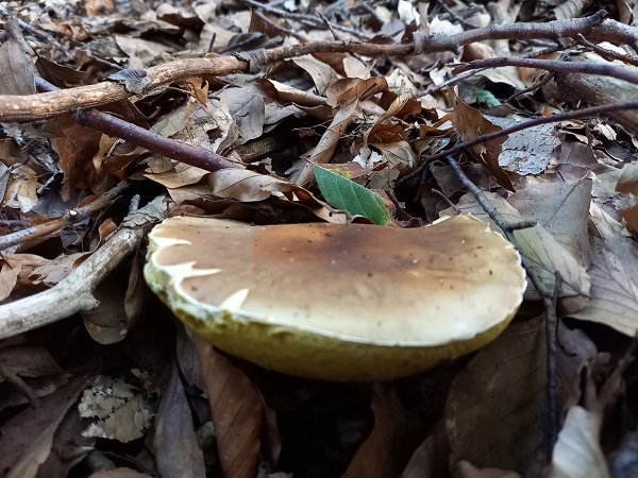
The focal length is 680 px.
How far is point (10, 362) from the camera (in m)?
0.270
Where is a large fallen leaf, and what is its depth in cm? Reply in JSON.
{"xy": [535, 249], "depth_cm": 28.0}
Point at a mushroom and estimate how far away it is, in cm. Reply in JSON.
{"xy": [339, 292], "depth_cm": 21.9}
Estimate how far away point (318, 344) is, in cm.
21.0
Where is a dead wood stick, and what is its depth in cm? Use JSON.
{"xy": [538, 286], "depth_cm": 25.5}
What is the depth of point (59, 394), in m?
0.275
